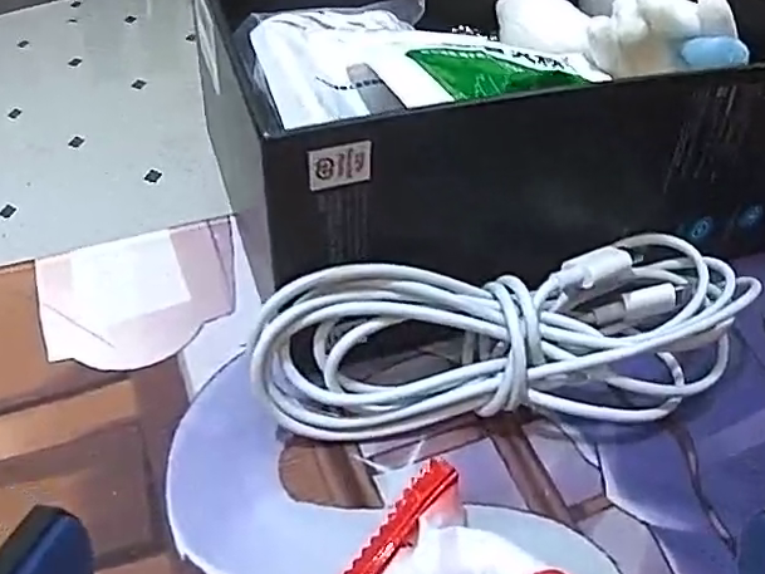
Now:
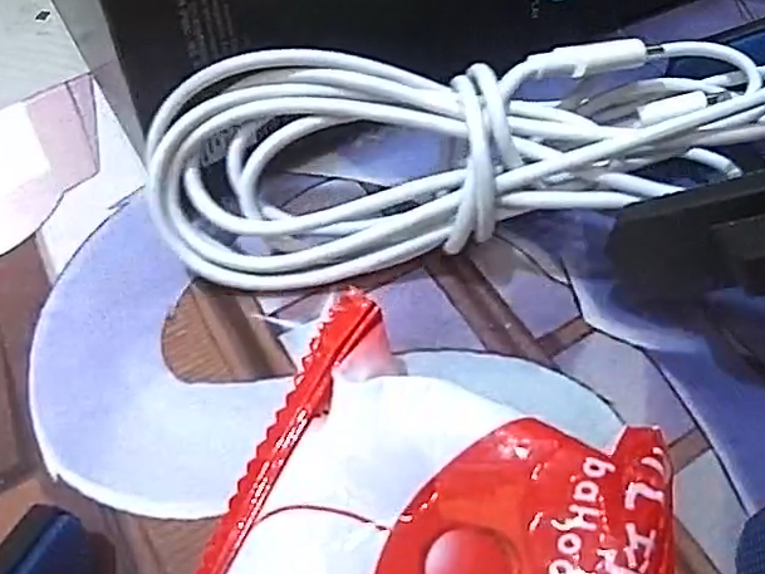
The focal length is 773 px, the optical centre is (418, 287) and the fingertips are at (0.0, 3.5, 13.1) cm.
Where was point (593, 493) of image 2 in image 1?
out of view
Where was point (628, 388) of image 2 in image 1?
[630, 553]
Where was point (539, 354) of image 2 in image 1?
[568, 518]
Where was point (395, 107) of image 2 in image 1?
[456, 313]
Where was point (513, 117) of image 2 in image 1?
[543, 325]
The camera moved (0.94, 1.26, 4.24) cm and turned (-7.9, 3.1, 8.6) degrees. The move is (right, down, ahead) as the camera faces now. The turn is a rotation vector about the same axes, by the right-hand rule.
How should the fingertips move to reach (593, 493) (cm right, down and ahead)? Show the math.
In image 1: out of view, so can't triangulate
Depth ≈ 9.4 cm
Right of the camera = (x - centre x) · depth / focal length = (593 - 418) · 9.4 / 773 = 2.1 cm
Down from the camera = (y - centre y) · depth / focal length = (493 - 287) · 9.4 / 773 = 2.5 cm
Offset = (right, down, depth) - fingertips = (2.1, 2.5, 9.4) - (0.0, 3.5, 13.1) = (2.1, -1.0, -3.7) cm
Is that point where the fingertips would close? no
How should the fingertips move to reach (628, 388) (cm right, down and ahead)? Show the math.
In image 1: (630, 553)
Lens distortion: too large to triangulate
Depth ≈ 13.0 cm
Right of the camera ≈ 3.7 cm
Down from the camera ≈ 1.8 cm
Offset = (right, down, depth) - fingertips = (3.7, 1.8, 13.0) - (0.0, 3.5, 13.1) = (3.7, -1.7, -0.1) cm
Is that point where the fingertips would close? maybe
